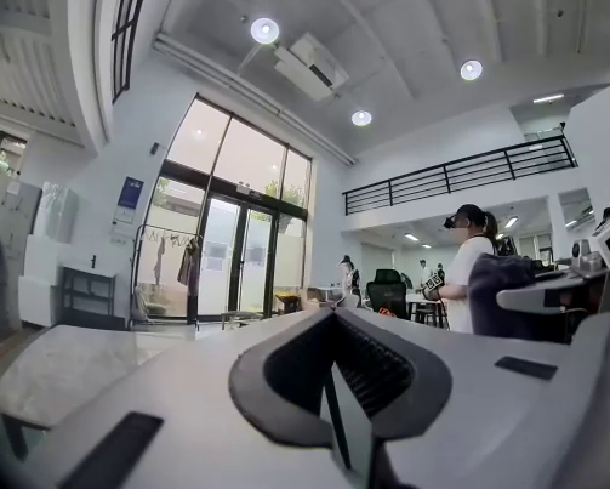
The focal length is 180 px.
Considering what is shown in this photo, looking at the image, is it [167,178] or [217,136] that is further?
[217,136]

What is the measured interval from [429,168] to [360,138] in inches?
99.77

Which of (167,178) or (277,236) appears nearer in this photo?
(167,178)

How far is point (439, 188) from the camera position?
10.839ft

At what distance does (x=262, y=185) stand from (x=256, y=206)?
53.3 centimetres

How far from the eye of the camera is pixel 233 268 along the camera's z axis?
3.466 metres

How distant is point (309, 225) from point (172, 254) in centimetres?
298.8

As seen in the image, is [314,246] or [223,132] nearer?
[223,132]

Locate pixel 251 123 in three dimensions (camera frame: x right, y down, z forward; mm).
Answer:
(-1324, -2761, 3699)

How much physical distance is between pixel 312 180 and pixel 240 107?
249.9 centimetres

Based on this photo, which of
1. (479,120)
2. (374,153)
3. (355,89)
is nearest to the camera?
(479,120)

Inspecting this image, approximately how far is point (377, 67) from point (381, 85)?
53.5cm

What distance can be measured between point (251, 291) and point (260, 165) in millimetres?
2704

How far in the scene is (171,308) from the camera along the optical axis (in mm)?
2691

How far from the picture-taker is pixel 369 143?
4.812 m

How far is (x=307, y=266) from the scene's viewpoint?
4429mm

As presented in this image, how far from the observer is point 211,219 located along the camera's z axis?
127.30 inches

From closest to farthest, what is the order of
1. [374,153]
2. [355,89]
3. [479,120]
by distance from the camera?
[479,120] < [355,89] < [374,153]

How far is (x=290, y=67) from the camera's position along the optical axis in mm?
2717

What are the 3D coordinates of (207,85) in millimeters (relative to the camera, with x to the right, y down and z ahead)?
(-2109, -3103, 2759)

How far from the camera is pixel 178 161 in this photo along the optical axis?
9.176 ft

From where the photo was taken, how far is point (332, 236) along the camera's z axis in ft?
16.125

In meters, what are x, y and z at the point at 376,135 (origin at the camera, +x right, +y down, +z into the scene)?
(2.086, -3.268, 4.615)
